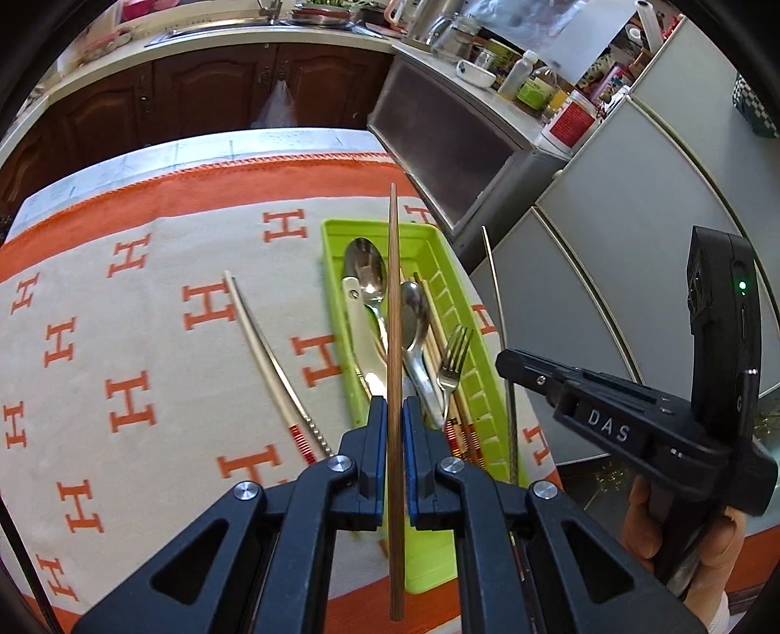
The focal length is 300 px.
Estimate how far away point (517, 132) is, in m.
0.459
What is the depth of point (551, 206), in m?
0.497
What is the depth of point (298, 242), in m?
0.282
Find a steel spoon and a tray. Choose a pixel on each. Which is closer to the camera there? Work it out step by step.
Steel spoon: pixel (413, 293), depth ≈ 25.6 cm
Tray: pixel (423, 249), depth ≈ 30.5 cm
Comparison: 25.6 < 30.5
Closer to the camera: steel spoon
